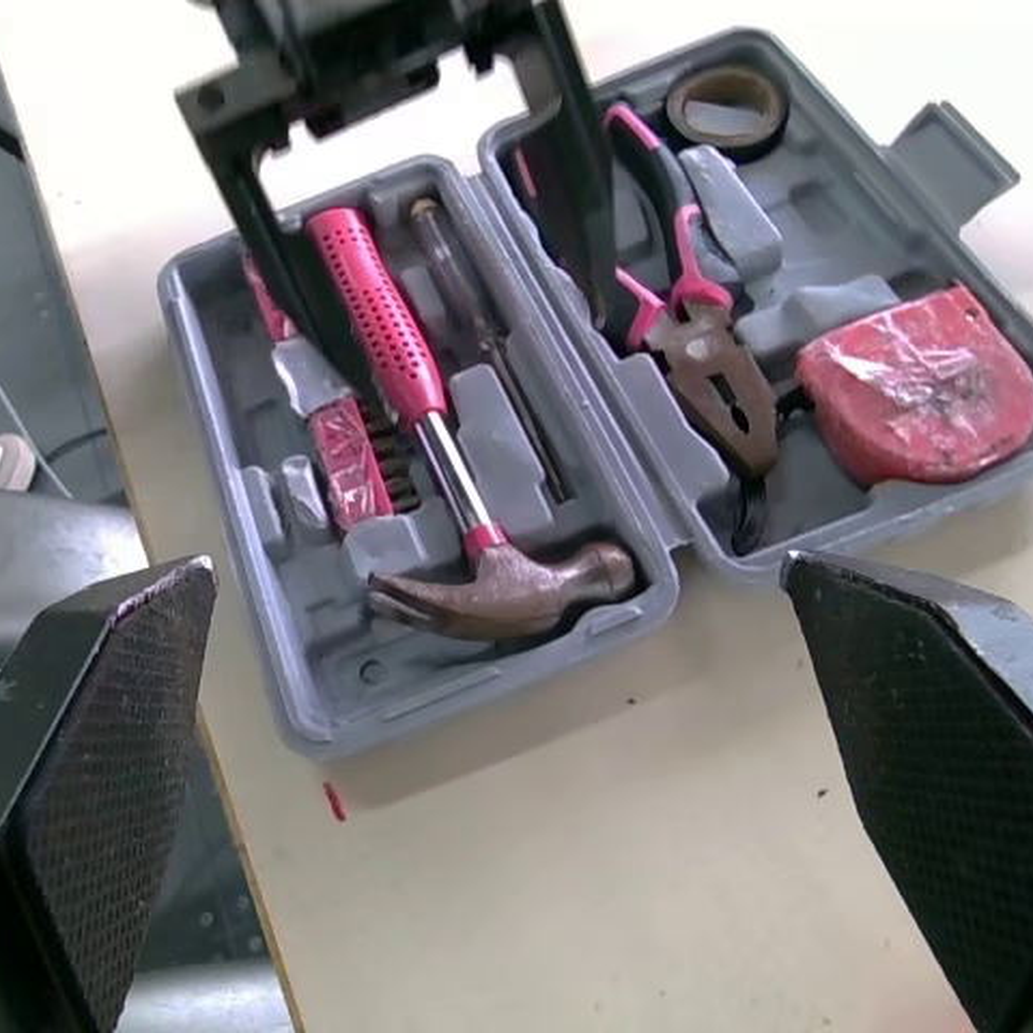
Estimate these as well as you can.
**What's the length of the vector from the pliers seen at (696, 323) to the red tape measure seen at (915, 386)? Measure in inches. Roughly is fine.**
Roughly 3 inches

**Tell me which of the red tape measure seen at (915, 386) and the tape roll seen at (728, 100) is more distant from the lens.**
The tape roll

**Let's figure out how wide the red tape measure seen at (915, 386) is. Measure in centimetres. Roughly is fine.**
Roughly 6 centimetres

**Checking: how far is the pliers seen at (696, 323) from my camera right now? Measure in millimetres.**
Roughly 270 millimetres

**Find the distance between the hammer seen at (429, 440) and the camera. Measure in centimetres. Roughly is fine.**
Roughly 27 centimetres

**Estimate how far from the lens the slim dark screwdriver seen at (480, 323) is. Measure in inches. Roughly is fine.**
Roughly 11 inches

